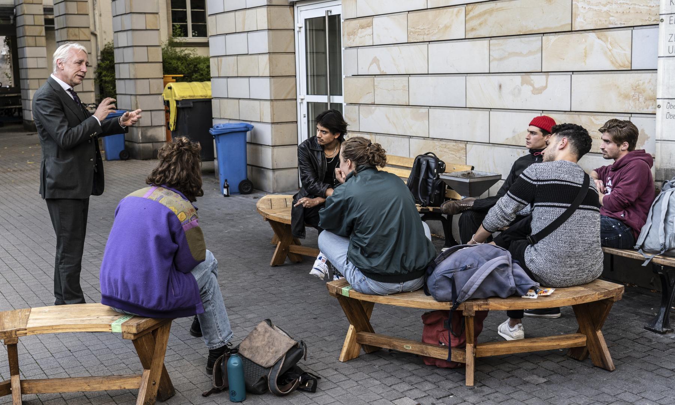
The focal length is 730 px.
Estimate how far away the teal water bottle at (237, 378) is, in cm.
428.9
